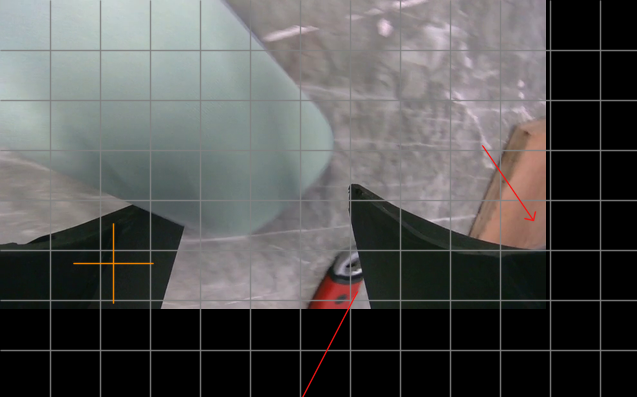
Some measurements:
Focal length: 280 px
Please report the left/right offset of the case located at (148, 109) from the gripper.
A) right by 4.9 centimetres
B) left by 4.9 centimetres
B
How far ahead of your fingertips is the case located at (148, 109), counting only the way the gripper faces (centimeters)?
0.8 centimetres
